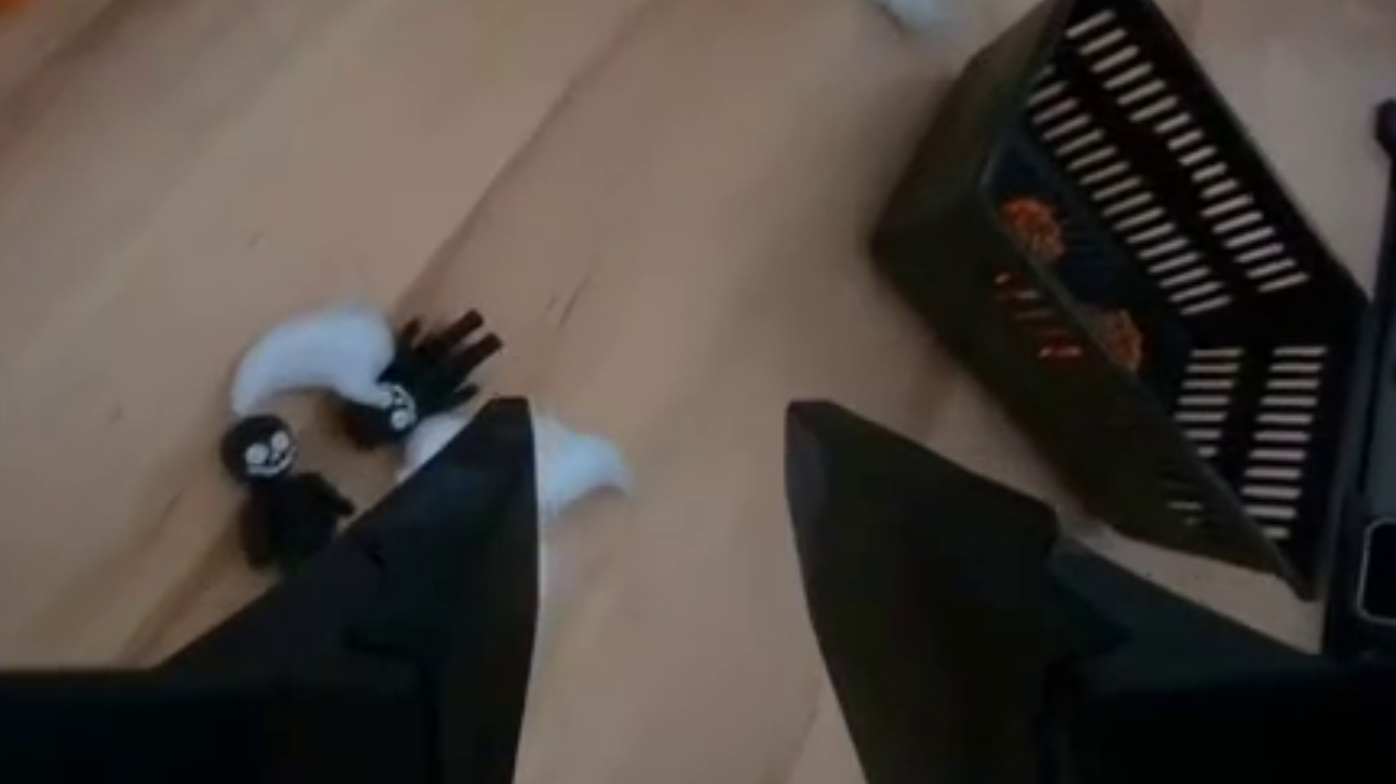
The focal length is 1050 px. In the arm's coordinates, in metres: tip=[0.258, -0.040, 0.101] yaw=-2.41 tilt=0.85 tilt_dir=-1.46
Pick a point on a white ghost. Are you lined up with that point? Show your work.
White ghost: pixel (328, 351)
Going straight down, the gripper lands at: (316, 514)
Gap right in the picture ~ -0.003 m
Gap up in the picture ~ 0.030 m
Picture right, in the arm's axes = (cos(yaw), sin(yaw)) = (cos(-2.41), sin(-2.41)) = (-0.744, -0.668)
Picture up, in the arm's axes = (-sin(yaw), cos(yaw)) = (0.668, -0.744)
Move = gap right * picture right + gap up * picture up = -0.003 * (-0.744, -0.668) + 0.030 * (0.668, -0.744) = (0.022, -0.020) m
Target = tip + move = (0.258, -0.040) + (0.022, -0.020) = (0.280, -0.060) m
Distance to move = sqrt(0.022**2 + (-0.020)**2) = 0.030 m
Lined up (within 0.02 m)? 0.030 >= 0.02, so no
